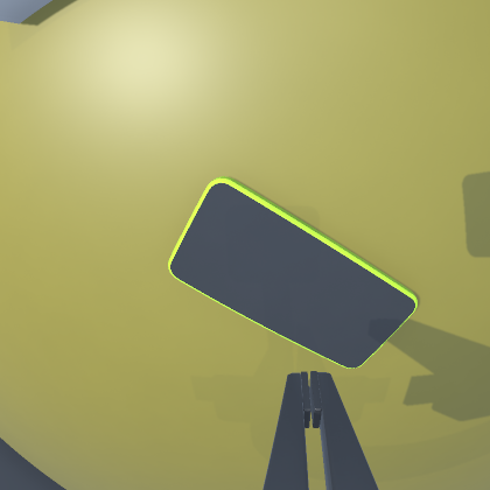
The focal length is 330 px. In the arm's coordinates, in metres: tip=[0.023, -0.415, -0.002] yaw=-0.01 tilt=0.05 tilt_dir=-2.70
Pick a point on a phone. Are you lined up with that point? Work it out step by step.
Phone: at (287, 275)
Where the gripper would land: (305, 283)
Gap right in the picture ≈ -0.010 m
Gap up in the picture ≈ 0.005 m
Picture right, in the arm's axes = (cos(yaw), sin(yaw)) = (cos(-0.01), sin(-0.01)) = (1.000, -0.010)
Picture up, in the arm's axes = (-sin(yaw), cos(yaw)) = (0.010, 1.000)
Move = gap right * picture right + gap up * picture up = -0.010 * (1.000, -0.010) + 0.005 * (0.010, 1.000) = (-0.010, 0.005) m
Goal = tip + move = (0.023, -0.415) + (-0.010, 0.005) = (0.013, -0.410) m
Length of the move = sqrt((-0.010)^2 + 0.005^2) = 0.011 m
Lined up (within 0.02 m)? 0.011 < 0.02, so yes
